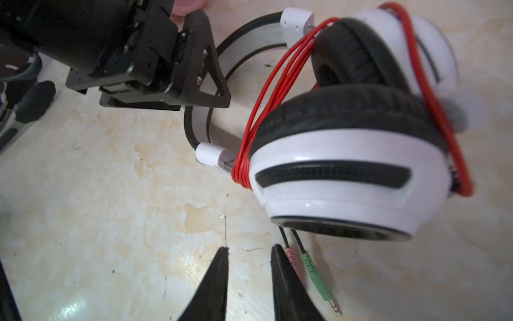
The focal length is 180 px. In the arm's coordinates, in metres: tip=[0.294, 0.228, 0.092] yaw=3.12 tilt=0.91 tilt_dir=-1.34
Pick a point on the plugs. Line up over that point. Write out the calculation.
Plugs: at (313, 272)
Spot straight below the gripper: (273, 245)
Offset right in the image ≈ 0.031 m
Offset up in the image ≈ -0.017 m
Image right, in the arm's axes = (cos(yaw), sin(yaw)) = (cos(3.12), sin(3.12)) = (-1.000, 0.022)
Image up, in the arm's axes = (-sin(yaw), cos(yaw)) = (-0.022, -1.000)
Move = offset right · image right + offset up · image up = 0.031 · (-1.000, 0.022) + (-0.017) · (-0.022, -1.000) = (-0.031, 0.018) m
Goal = tip + move = (0.294, 0.228) + (-0.031, 0.018) = (0.263, 0.246) m
Length of the move = √((-0.031)² + 0.018²) = 0.036 m
Lined up already (within 0.02 m)? 0.036 ≥ 0.02, so no
